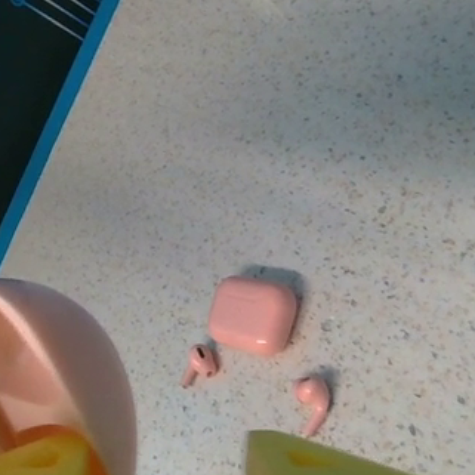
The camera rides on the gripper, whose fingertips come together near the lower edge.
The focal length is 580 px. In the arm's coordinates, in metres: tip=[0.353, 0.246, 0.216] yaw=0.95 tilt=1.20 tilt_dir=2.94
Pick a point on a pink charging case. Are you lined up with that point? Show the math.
Pink charging case: pixel (252, 318)
Where the gripper would land if it went straight down: (172, 457)
Gap right in the picture: about -0.123 m (measured in the arm's xy plane; from this camera angle, the point appears right of the landing spot)
Gap up in the picture: about 0.122 m
Picture right, in the arm's axes = (cos(yaw), sin(yaw)) = (cos(0.95), sin(0.95)) = (0.582, 0.813)
Picture up, in the arm's axes = (-sin(yaw), cos(yaw)) = (-0.813, 0.582)
Move = gap right * picture right + gap up * picture up = -0.123 * (0.582, 0.813) + 0.122 * (-0.813, 0.582) = (-0.171, -0.029) m
Target = tip + move = (0.353, 0.246) + (-0.171, -0.029) = (0.182, 0.217) m
Length of the move = sqrt((-0.171)^2 + (-0.029)^2) = 0.173 m
Lined up (within 0.02 m)? 0.173 >= 0.02, so no
